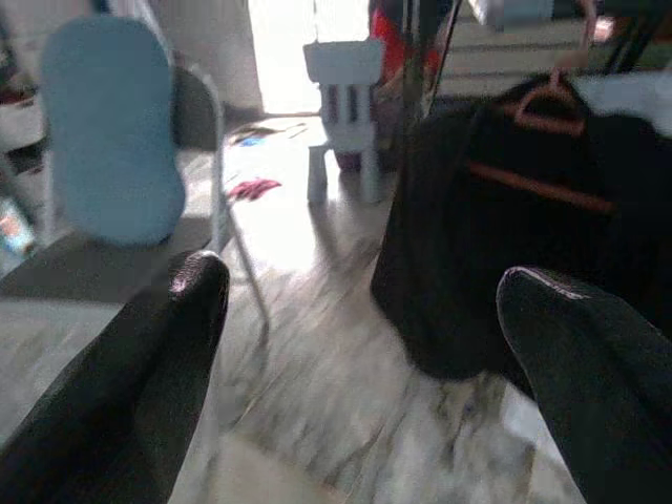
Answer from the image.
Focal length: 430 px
Q1. i need the depth for pixel column 457, row 402
Tell me briefly.
A1. Roughly 39.5 inches from the viewpoint.

Q2. From where this photo was taken, how far away is pixel column 503, row 101? Tell me briefly.
A2. Close to 17.5 inches.

Q3. how far apart pixel column 265, row 331 and pixel column 143, row 60
Tell me briefly.
A3. That's roughly 29.0 inches.

Q4. please estimate depth for pixel column 506, row 333
Tell me briefly.
A4. That's 4.0 inches.

